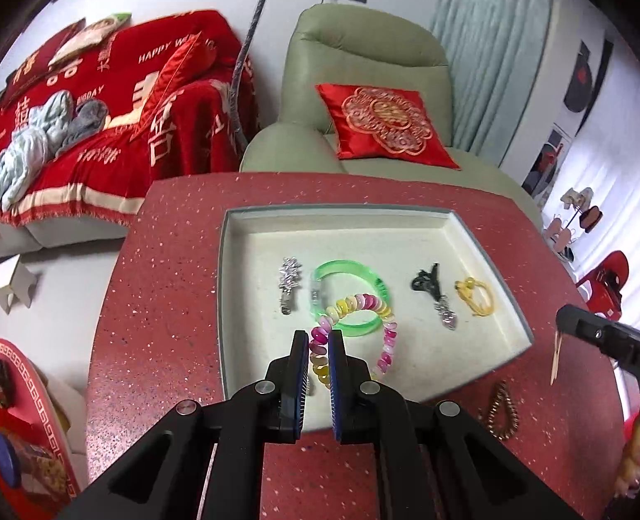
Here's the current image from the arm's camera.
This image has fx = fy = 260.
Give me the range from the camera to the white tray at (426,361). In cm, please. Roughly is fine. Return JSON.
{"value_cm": 20}
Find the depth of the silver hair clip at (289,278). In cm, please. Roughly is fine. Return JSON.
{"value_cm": 23}
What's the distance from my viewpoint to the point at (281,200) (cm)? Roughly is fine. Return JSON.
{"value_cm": 33}
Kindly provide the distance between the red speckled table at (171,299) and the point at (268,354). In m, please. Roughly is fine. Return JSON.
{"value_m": 0.11}
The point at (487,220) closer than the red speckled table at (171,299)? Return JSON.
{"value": false}
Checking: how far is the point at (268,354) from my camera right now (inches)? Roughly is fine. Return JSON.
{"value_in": 7}
